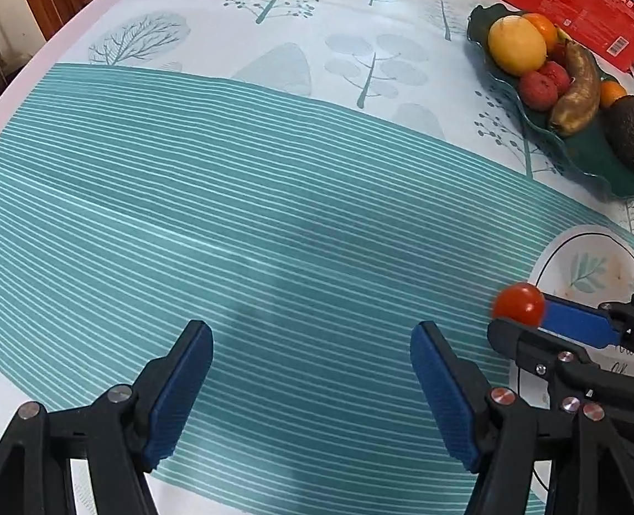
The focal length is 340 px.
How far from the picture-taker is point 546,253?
7.17 inches

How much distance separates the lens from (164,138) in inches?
7.22

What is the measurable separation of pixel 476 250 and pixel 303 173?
10.6 centimetres

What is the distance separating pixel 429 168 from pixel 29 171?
267 mm

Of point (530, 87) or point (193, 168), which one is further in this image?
point (530, 87)

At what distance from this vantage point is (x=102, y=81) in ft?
0.65

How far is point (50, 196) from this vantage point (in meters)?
0.16

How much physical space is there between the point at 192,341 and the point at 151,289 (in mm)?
67

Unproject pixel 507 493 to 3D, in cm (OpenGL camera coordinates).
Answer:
(3.7, -4.7, -4.7)

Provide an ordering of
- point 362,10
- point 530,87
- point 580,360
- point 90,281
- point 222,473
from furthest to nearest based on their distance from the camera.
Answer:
point 362,10
point 530,87
point 90,281
point 222,473
point 580,360

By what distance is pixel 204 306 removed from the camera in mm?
153

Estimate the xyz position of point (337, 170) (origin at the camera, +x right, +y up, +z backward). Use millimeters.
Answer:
(11, 48, -185)

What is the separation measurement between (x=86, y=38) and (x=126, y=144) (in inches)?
6.83

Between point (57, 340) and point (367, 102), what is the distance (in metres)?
0.23

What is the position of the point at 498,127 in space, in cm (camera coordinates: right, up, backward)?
(13.6, 9.4, -21.3)

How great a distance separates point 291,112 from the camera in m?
0.20

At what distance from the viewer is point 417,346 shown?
0.377 feet

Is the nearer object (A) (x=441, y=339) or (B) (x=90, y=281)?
(A) (x=441, y=339)

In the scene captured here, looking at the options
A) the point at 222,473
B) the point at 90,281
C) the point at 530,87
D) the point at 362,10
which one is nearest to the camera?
the point at 222,473

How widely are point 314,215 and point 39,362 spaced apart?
0.571 ft

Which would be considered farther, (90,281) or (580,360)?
(90,281)

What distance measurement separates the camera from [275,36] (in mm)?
222

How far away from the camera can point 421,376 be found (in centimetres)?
11.0
